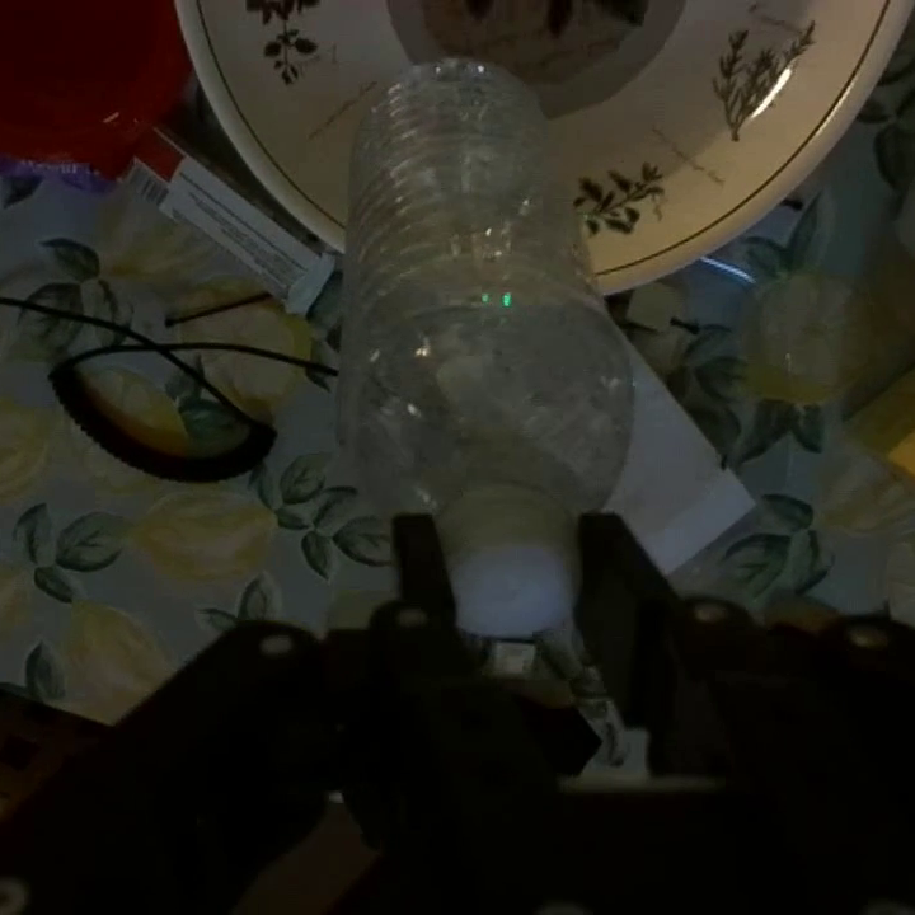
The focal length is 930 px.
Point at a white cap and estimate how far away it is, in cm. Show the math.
Position in the image: (511, 595)
Opposite edges: (507, 487), (507, 638)
Size in pixels = 638 - 487 = 151 px
Actual size ≈ 2.7 cm
Distance = focal length · actual size / size in pixels = 930 · 2.7 / 151 = 16.6 cm
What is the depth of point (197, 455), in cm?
56.5
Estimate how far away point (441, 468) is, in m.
0.177
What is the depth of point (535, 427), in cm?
17.8
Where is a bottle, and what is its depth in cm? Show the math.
Position in the image: (484, 356)
Opposite edges: (342, 348), (625, 348)
Size in pixels = 625 - 342 = 283 px
Actual size ≈ 6.0 cm
Distance = focal length · actual size / size in pixels = 930 · 6.0 / 283 = 19.7 cm
